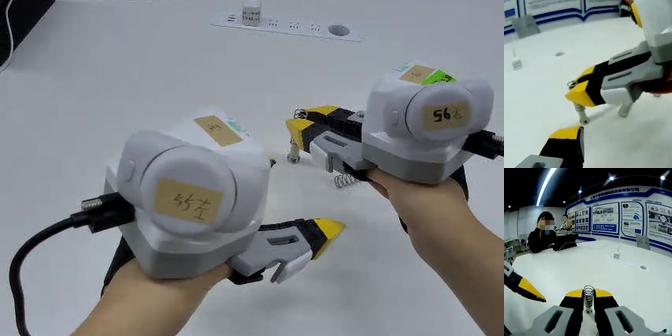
- measured depth of pixel <546, 96>: 11.9 in
- nearest pick (pixel <610, 141>, pixel <564, 1>): pixel <610, 141>
- the pin located at <582, 115> camera depth: 8.5 in
- pixel <566, 59> observed depth: 18.1 in
- camera range to pixel <626, 119>: 8.6 in
- distance from camera to pixel <642, 155>: 6.2 in
- pixel <597, 153> observed depth: 7.0 in
